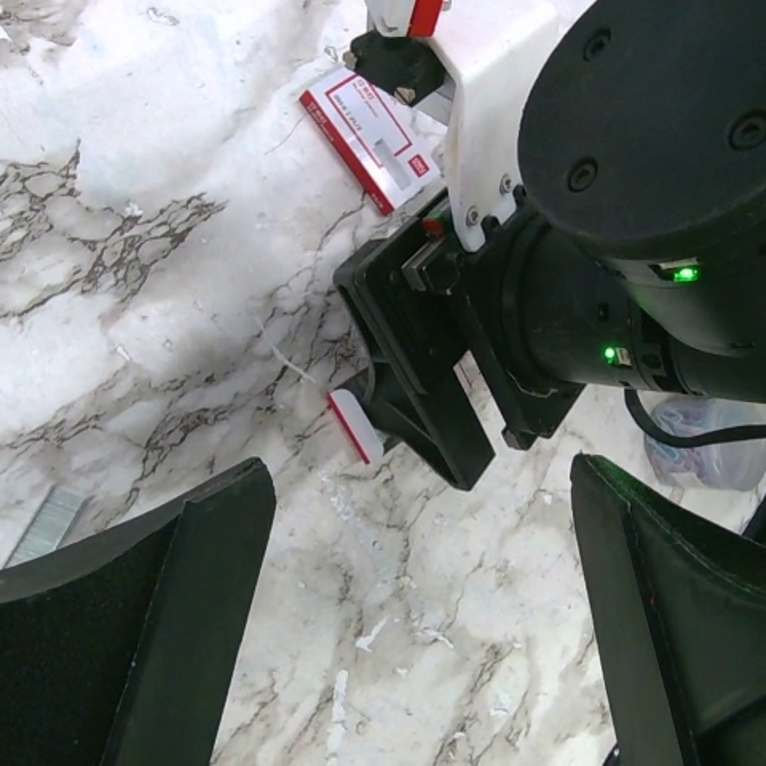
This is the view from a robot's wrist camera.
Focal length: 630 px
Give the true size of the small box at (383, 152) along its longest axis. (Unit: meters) 0.068 m
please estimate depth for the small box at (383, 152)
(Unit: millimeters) 310 mm
